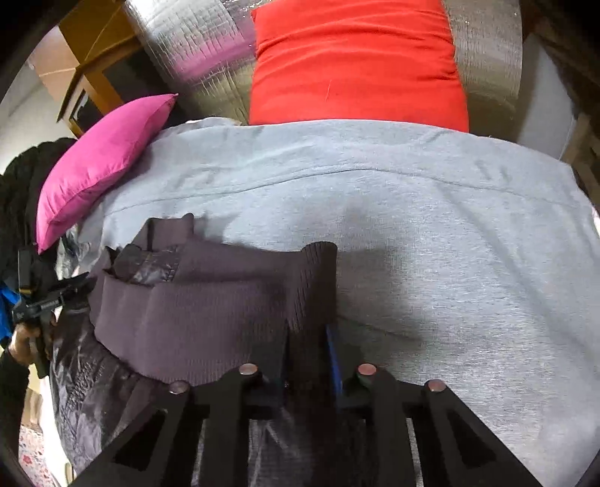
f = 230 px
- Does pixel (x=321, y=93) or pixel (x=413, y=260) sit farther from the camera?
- Pixel (x=321, y=93).
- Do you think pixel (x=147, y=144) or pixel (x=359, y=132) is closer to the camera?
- Pixel (x=359, y=132).
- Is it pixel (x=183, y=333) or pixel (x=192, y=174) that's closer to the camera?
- Pixel (x=183, y=333).
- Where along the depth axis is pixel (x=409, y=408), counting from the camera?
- 64 mm.
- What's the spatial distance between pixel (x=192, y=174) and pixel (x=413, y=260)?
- 294 mm.
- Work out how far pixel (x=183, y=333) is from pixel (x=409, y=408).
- 138 mm.
